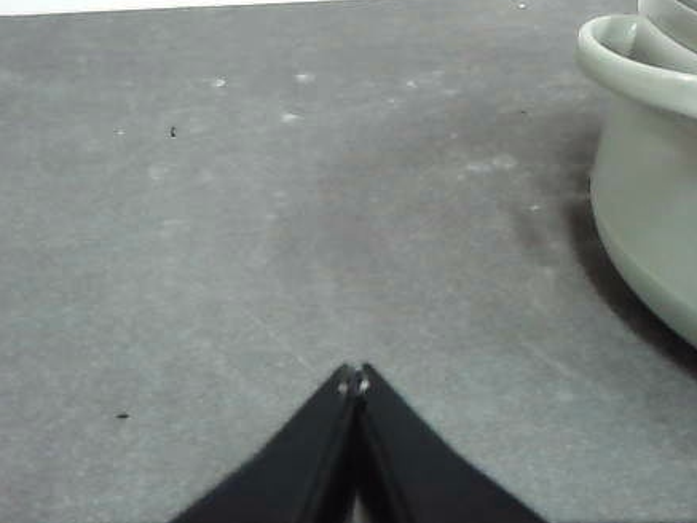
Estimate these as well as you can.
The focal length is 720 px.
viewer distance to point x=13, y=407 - 11 in.
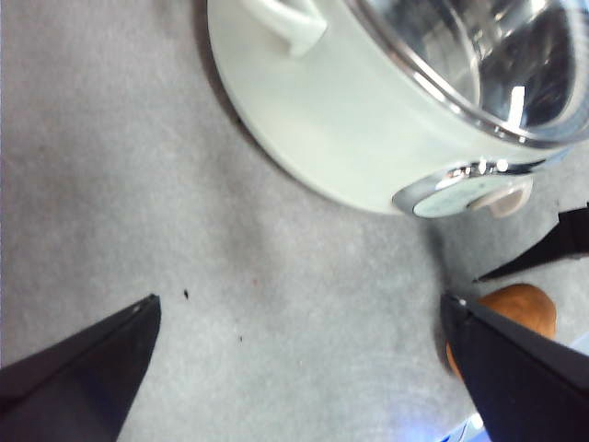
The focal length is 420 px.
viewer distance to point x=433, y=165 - 9 in.
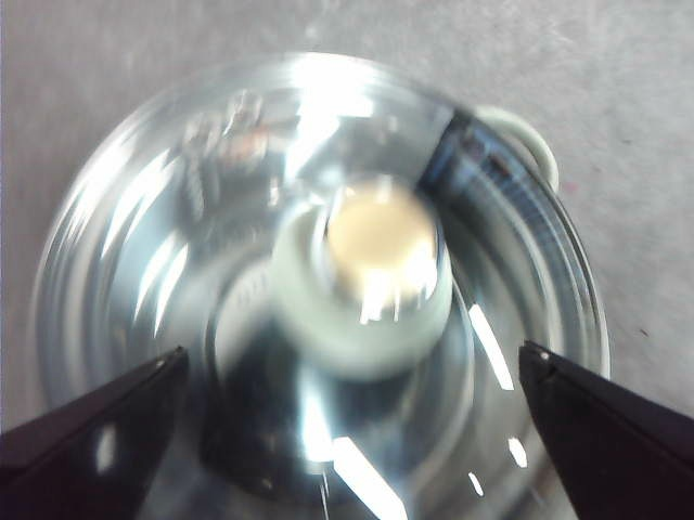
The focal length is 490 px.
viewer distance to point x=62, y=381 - 7 in.
